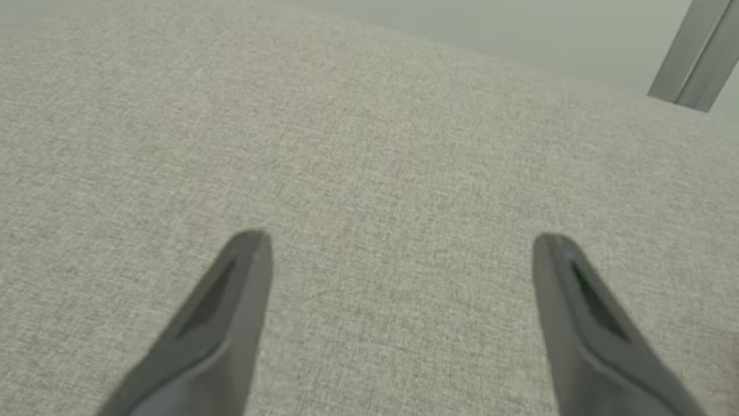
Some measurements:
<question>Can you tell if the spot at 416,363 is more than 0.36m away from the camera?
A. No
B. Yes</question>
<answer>A.</answer>
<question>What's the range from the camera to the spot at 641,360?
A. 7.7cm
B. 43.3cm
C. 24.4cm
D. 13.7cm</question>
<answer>A.</answer>
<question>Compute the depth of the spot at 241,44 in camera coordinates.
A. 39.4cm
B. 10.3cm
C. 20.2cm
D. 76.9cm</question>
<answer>A.</answer>
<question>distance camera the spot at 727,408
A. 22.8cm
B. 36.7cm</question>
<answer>A.</answer>
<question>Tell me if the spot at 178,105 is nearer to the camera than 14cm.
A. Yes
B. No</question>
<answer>B.</answer>
